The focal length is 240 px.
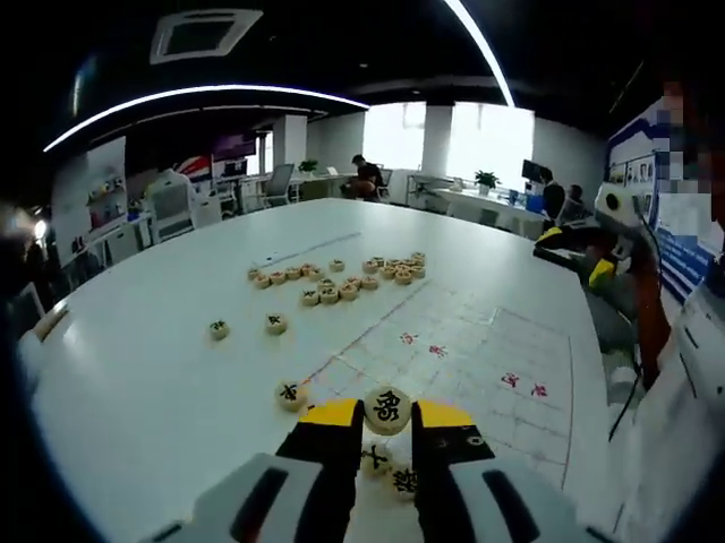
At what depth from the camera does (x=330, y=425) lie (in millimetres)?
83

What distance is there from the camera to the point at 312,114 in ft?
16.532

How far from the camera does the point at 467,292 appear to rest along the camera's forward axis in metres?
0.368

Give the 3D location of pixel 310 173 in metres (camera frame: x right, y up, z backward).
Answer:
(-1.355, 2.338, -4.145)

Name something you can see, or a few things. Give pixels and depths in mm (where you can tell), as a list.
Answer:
- chessboard sheet (475, 350): 250 mm
- big white table (146, 386)

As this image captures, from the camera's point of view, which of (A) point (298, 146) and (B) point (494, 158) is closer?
(B) point (494, 158)

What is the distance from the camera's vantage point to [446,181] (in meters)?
4.255

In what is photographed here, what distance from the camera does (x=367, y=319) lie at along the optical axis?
0.962 ft

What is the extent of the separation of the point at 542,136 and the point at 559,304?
4.732 m

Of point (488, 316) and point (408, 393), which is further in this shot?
point (488, 316)

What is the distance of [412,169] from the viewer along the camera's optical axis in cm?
467.7

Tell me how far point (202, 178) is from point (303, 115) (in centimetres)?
311.6

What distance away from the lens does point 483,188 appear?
2766 mm

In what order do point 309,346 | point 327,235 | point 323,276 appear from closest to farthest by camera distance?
point 309,346
point 323,276
point 327,235

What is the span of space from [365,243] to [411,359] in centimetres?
36.1

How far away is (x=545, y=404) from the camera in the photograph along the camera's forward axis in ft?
0.578

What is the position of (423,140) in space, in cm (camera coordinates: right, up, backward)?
(91.7, 322.9, -428.8)

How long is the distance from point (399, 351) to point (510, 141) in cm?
490.2
